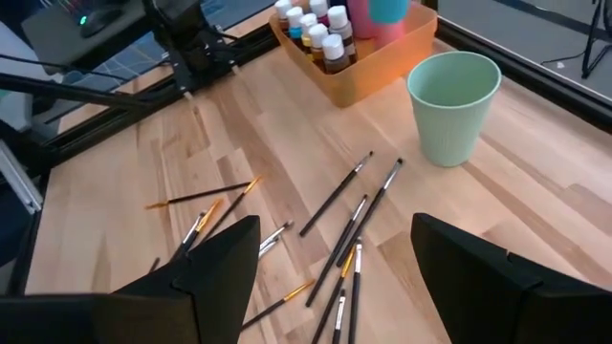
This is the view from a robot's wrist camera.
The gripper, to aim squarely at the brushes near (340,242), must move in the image down.
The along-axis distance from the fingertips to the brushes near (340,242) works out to 19.5 cm.
